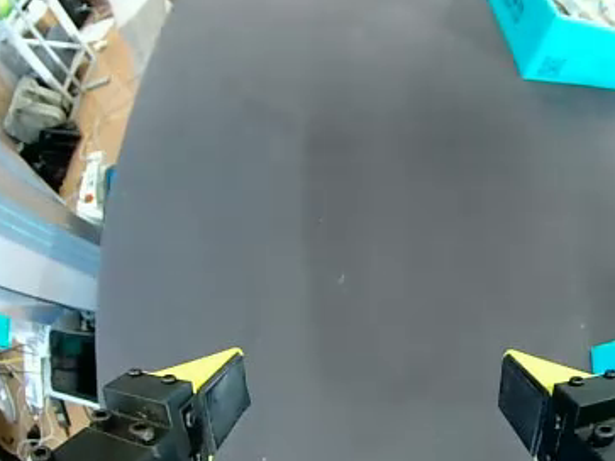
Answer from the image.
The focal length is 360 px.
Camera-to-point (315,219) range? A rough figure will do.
The camera is 0.42 metres from point (315,219).

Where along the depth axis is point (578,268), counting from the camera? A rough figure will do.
Maybe 0.35 metres.

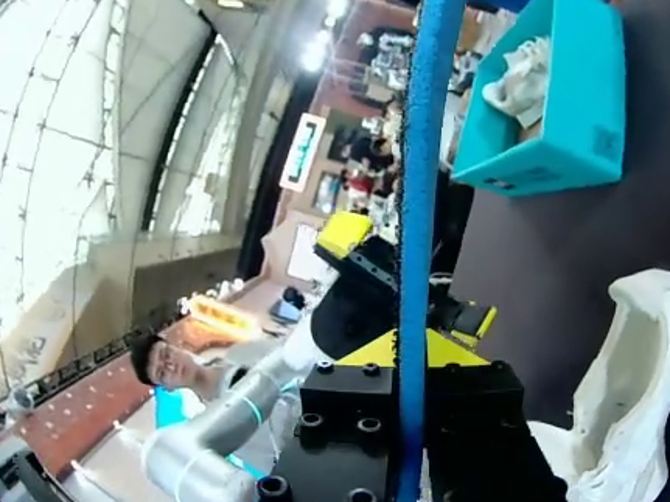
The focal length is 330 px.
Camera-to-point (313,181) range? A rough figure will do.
The camera is 7.45 metres from point (313,181).

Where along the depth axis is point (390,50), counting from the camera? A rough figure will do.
Maybe 3.77 metres.

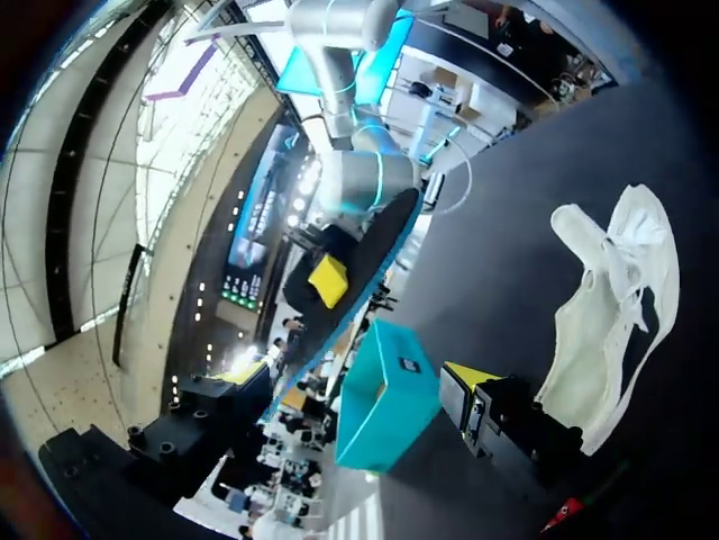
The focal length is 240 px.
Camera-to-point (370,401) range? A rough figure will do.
The camera is 0.77 metres from point (370,401).

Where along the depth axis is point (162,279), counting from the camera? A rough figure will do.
Maybe 4.54 metres.

